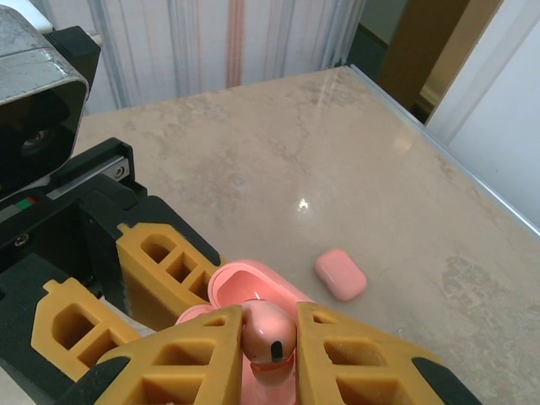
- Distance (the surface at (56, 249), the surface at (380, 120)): 59.9 cm
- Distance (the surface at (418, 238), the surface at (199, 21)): 50.3 cm
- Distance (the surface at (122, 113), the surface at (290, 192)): 30.9 cm
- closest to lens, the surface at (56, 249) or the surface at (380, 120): the surface at (56, 249)
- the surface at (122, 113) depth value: 54.5 cm
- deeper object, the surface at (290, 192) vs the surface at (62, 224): the surface at (290, 192)
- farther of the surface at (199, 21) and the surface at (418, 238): the surface at (199, 21)
